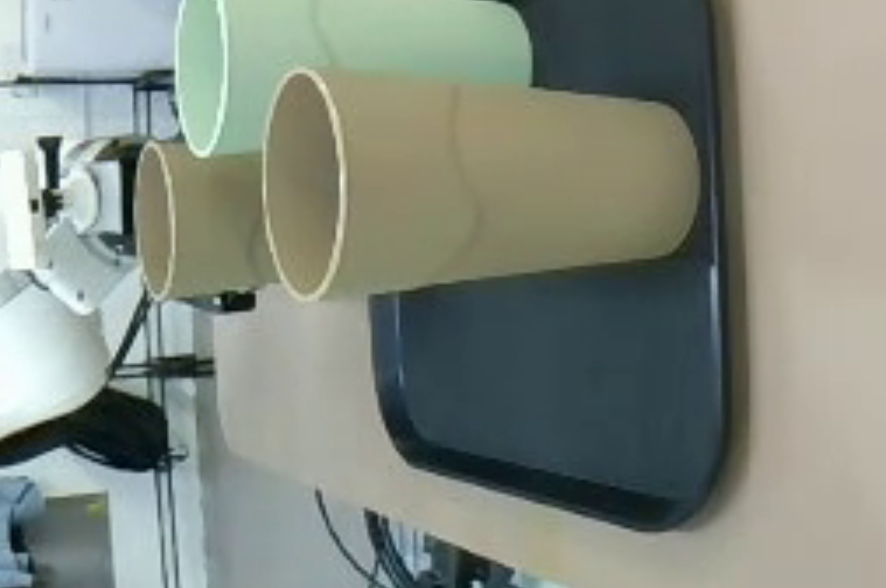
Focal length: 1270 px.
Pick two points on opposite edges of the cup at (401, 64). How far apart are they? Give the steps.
True size ≈ 17.3 cm
Endpoints: (176, 64), (530, 64)
Apparent size = 530 - 176 = 354 px
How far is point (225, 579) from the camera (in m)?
4.381
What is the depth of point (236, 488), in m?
4.151
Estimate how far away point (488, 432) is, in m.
0.687
